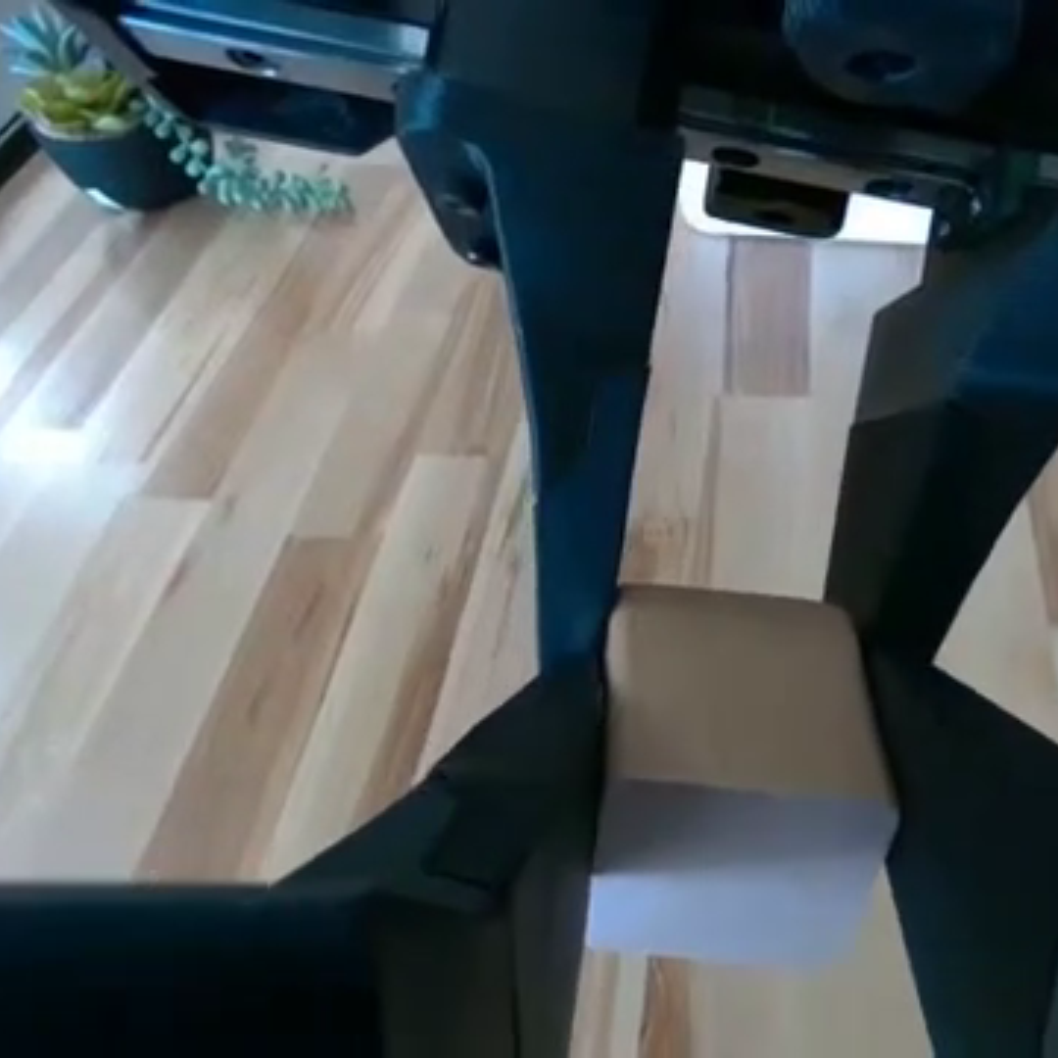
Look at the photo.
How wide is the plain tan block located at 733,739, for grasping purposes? about 0.027 meters
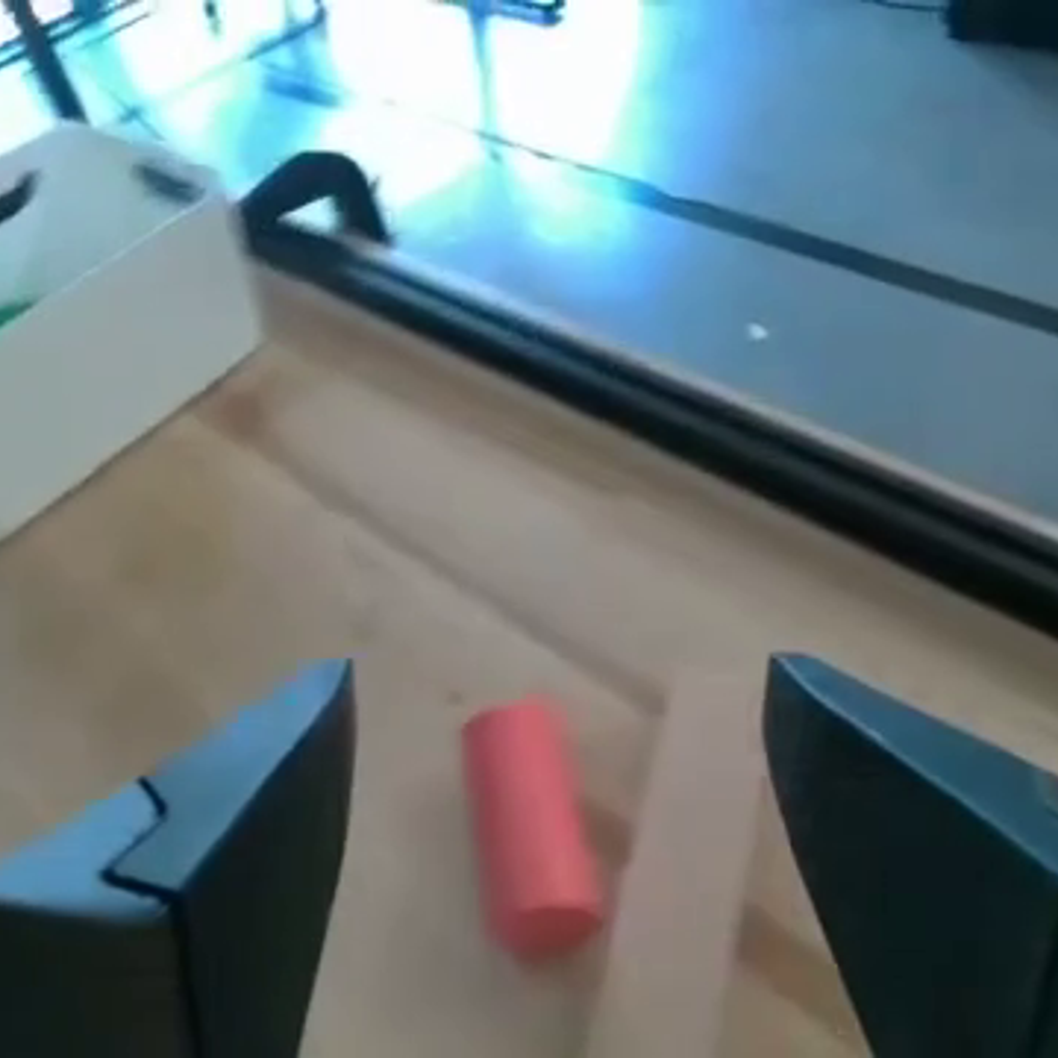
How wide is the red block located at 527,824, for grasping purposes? about 0.031 meters
